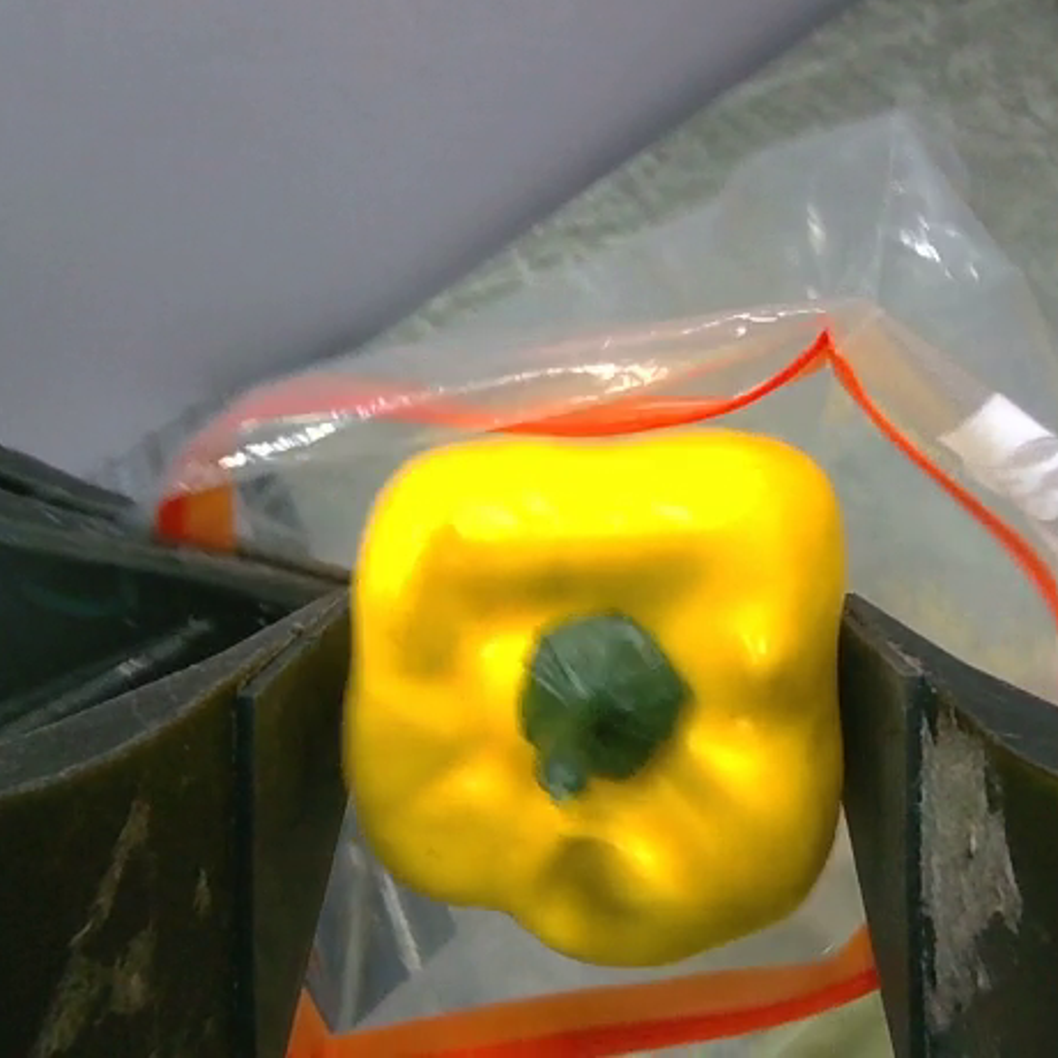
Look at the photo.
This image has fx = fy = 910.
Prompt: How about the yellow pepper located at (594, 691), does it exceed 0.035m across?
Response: Yes.

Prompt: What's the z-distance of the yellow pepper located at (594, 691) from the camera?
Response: 4.0in.

